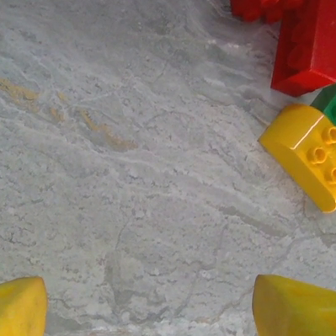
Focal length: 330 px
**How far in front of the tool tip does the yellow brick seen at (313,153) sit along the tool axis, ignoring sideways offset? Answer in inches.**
3.8

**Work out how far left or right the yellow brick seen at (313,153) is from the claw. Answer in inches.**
3.5 to the right

